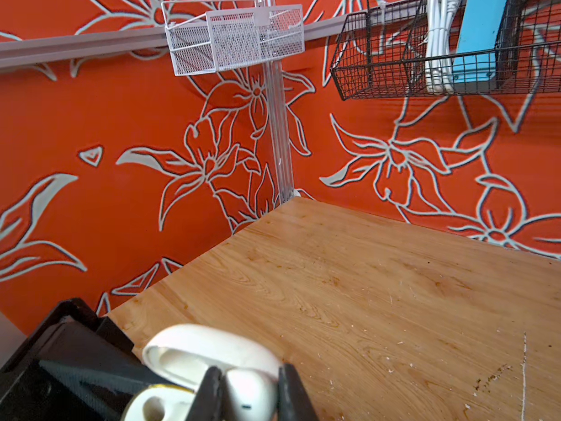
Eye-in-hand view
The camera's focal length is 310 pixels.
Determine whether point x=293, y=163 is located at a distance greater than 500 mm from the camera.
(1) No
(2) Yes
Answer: (2) Yes
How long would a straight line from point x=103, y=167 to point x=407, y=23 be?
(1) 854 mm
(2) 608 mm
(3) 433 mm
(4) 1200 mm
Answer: (2) 608 mm
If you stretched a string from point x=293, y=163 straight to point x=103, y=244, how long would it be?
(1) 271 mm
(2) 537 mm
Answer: (2) 537 mm
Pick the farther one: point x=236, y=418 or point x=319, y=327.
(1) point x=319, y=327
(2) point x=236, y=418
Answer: (1) point x=319, y=327
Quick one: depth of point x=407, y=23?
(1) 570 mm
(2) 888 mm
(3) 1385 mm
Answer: (1) 570 mm
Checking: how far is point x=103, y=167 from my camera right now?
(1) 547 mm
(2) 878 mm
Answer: (1) 547 mm
